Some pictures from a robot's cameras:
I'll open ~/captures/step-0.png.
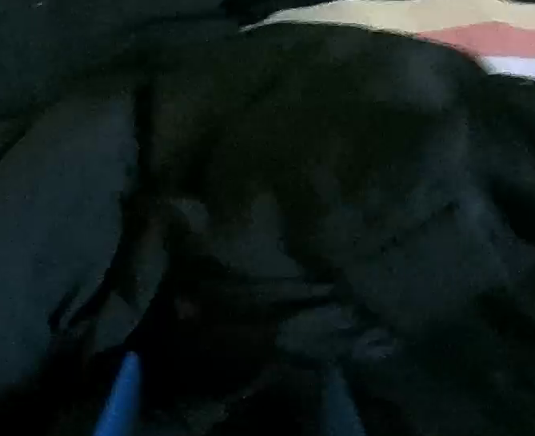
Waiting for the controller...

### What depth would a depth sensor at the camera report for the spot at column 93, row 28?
21.2 centimeters

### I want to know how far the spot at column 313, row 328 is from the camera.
15.3 centimeters

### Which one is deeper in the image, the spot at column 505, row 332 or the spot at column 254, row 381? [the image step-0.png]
the spot at column 505, row 332

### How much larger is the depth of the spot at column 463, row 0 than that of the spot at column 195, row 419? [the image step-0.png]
24.3 centimeters

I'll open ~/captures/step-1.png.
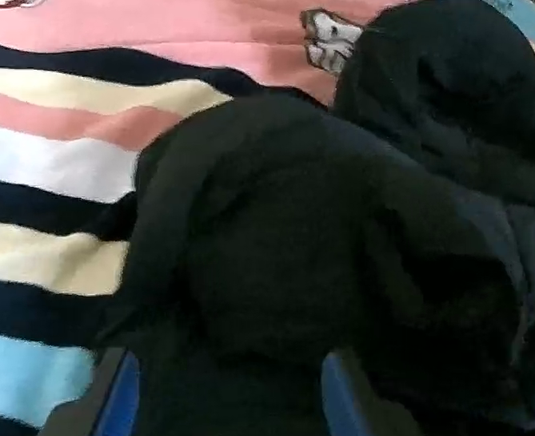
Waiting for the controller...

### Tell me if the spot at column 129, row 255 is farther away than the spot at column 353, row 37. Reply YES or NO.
NO

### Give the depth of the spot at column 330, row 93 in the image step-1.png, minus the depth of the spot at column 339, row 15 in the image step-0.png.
17.0 centimeters

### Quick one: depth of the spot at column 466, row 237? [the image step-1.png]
20.7 centimeters

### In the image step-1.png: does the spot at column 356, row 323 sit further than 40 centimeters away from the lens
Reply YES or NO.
NO

